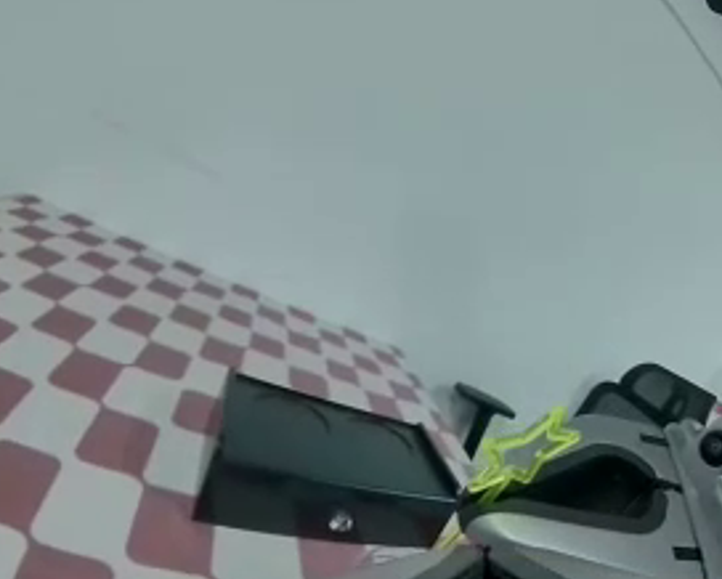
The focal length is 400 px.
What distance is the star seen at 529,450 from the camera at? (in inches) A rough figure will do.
6
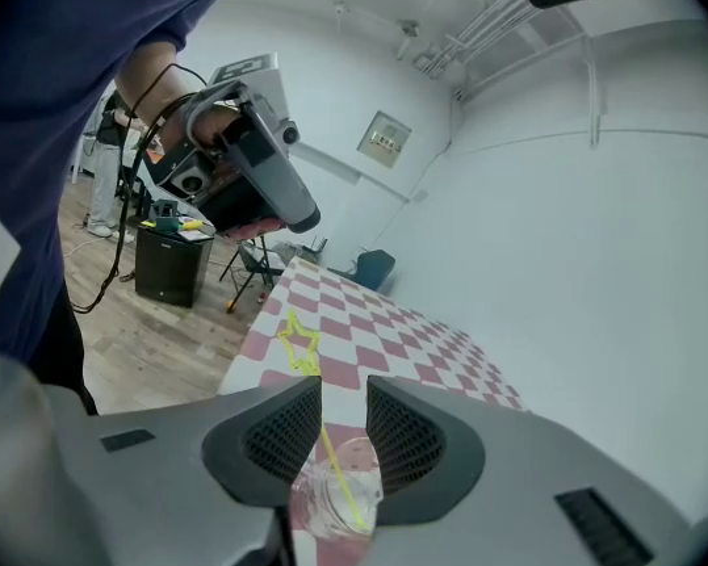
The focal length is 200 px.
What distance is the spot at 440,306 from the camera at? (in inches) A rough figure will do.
52
